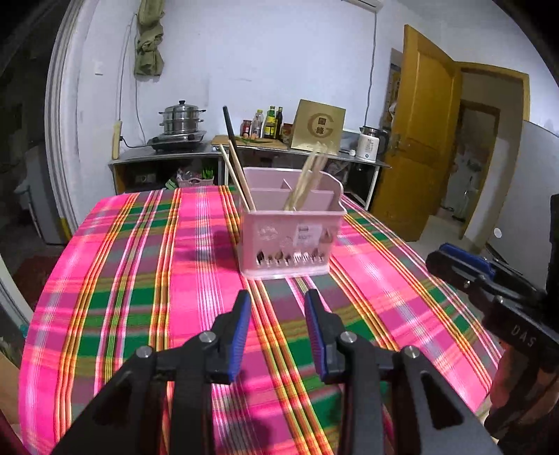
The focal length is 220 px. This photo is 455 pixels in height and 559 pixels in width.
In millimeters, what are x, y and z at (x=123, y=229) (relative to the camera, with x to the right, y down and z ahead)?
(-325, -23, 373)

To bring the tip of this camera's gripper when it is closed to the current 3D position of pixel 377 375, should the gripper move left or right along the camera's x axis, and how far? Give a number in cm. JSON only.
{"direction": "right", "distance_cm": 3.3}

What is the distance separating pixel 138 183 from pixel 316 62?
5.129ft

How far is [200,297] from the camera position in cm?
27.1

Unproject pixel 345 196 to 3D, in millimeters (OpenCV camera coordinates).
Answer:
(219, -139, 656)

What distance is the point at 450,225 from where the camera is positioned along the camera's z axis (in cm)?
259.4

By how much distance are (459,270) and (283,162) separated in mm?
1555

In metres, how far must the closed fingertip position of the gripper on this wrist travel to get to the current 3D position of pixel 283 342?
0.132

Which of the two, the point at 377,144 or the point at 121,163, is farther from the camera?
the point at 377,144

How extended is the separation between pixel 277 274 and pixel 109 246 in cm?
32.6

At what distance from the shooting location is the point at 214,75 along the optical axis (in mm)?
1163

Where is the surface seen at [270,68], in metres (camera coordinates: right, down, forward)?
(-0.046, -1.257, 1.202)

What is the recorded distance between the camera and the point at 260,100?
1342 mm

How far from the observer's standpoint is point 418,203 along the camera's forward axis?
65.60 inches

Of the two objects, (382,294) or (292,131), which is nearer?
(382,294)

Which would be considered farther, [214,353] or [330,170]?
[330,170]

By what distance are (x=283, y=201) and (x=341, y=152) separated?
131.3 centimetres

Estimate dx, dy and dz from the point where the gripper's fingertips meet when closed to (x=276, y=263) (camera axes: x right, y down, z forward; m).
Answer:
(0.000, -0.002, 0.185)

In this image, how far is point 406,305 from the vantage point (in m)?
0.293

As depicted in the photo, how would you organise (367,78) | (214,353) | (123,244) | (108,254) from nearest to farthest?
(214,353) → (108,254) → (123,244) → (367,78)

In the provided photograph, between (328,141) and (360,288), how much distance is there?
1105 mm

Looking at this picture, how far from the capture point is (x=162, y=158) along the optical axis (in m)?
1.014

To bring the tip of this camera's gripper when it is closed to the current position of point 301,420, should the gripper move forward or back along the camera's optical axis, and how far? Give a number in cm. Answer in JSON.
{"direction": "forward", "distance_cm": 2.3}

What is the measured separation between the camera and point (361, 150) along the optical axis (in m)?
1.261

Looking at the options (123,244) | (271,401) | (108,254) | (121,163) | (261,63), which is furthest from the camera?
(261,63)

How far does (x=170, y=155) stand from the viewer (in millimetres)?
1012

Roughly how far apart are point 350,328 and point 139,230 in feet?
1.389
